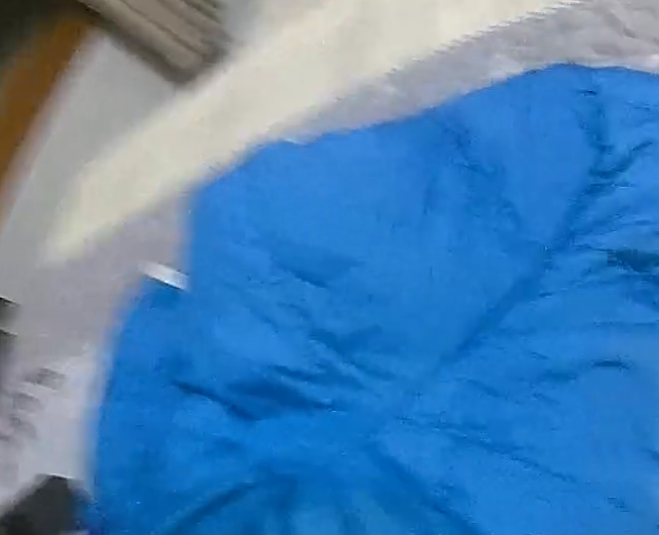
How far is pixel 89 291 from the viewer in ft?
2.10

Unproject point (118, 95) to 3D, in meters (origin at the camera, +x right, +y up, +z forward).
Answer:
(-0.707, 0.610, 1.977)

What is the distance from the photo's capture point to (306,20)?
59.9cm

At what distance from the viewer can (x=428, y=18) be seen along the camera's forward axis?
439 millimetres

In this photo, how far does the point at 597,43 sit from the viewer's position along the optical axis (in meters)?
0.30

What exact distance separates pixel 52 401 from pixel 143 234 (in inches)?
7.62

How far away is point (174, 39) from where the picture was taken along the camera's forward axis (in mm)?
2023

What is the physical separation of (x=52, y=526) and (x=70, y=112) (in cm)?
194.4

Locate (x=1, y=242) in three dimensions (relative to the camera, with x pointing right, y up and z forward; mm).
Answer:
(-938, 106, 1608)

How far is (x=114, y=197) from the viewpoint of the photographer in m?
0.75

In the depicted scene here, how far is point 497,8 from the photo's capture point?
387mm

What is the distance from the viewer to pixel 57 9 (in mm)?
1894

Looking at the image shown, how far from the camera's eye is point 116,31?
2015 millimetres

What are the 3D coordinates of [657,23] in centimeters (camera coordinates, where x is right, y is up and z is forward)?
(17.2, 13.9, 28.2)
